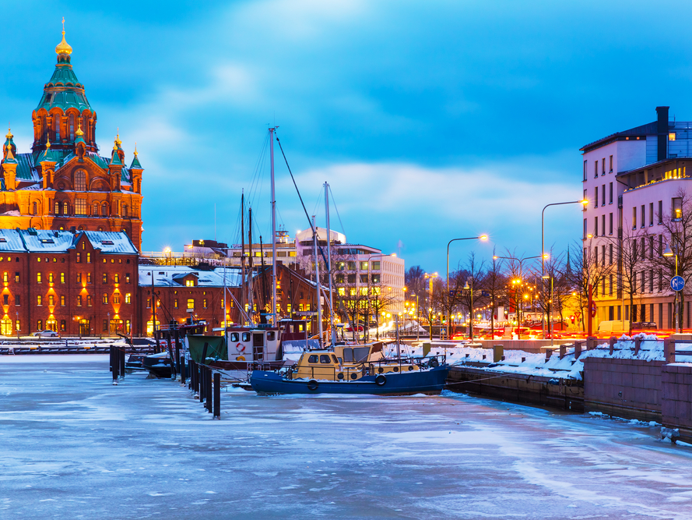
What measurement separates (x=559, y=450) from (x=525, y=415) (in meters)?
11.6

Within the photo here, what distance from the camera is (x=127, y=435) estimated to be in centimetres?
2797

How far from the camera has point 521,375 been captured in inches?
1833

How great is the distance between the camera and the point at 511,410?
39.4 metres

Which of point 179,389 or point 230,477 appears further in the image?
point 179,389

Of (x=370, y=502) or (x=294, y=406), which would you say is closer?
(x=370, y=502)

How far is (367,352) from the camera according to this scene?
164ft

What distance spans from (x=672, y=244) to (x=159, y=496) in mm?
62245

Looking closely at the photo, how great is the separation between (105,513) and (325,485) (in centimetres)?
478

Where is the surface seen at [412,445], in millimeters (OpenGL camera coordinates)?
(1833, -5075, -25760)

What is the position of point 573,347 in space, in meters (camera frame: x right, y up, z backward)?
(11.25, -4.32, -46.59)

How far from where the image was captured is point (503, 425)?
1257 inches

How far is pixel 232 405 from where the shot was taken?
40849 millimetres

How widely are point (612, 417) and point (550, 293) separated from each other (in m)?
36.8

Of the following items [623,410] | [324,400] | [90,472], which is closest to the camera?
[90,472]

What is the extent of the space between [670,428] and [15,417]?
72.6ft

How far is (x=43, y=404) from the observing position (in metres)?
39.9

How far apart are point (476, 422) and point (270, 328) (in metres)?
27.7

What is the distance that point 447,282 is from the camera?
261ft

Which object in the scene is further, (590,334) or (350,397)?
(590,334)

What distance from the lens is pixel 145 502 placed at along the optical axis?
57.5 ft

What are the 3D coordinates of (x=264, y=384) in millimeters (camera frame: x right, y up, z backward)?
(-4152, -6327, -47728)

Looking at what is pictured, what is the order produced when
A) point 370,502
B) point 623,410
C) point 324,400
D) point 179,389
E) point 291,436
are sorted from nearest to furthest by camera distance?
point 370,502
point 291,436
point 623,410
point 324,400
point 179,389
